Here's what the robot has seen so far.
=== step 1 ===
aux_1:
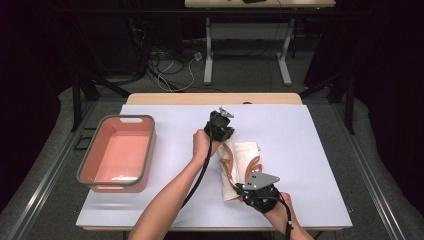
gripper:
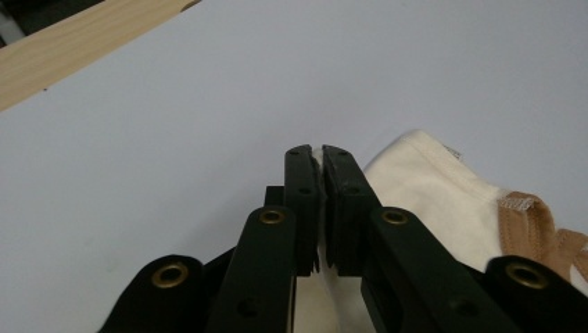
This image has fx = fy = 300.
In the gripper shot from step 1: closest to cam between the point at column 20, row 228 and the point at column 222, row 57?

the point at column 20, row 228

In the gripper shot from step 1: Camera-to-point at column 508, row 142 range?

203 millimeters

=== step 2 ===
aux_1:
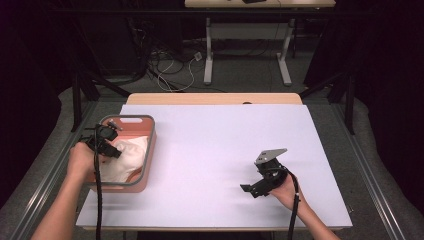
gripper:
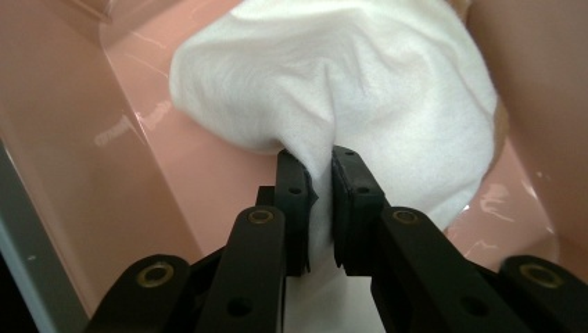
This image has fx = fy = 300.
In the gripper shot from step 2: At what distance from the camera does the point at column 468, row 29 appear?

162 millimeters

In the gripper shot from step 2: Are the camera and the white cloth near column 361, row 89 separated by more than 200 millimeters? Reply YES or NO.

NO

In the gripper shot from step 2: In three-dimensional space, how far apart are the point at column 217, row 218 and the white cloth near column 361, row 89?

104 millimeters

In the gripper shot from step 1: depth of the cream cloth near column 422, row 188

183 millimeters

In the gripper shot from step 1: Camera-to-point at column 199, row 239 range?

167 millimeters

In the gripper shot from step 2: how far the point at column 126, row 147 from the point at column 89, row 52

58 millimeters

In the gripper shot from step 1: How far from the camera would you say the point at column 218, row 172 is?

186 millimeters

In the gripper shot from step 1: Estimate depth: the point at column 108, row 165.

187 millimeters

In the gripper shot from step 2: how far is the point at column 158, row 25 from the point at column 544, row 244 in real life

244 millimeters

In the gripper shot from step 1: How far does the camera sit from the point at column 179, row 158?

190 millimeters

